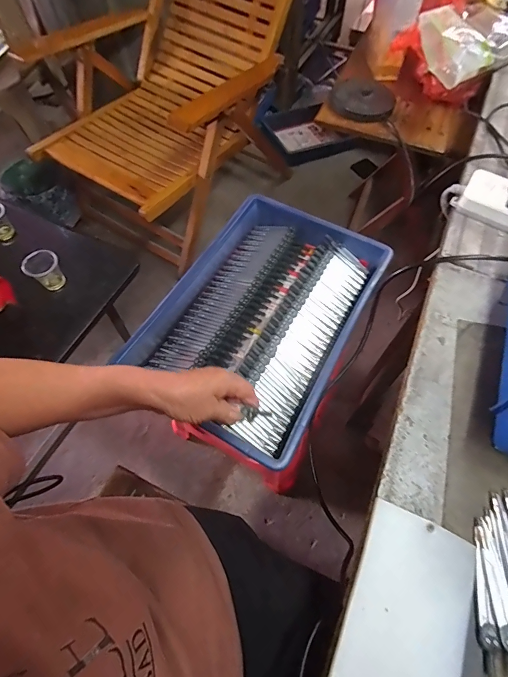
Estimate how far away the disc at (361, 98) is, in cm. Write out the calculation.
Endpoints: (328, 96), (395, 105)
Actual size ≈ 15.8 cm
Apparent size = sqrt((395 - 328)^2 + (105 - 96)^2) = 68 px
Focal length ≈ 360 px
Distance = focal length * actual size / apparent size = 360 * 15.8 / 68 = 83.6 cm
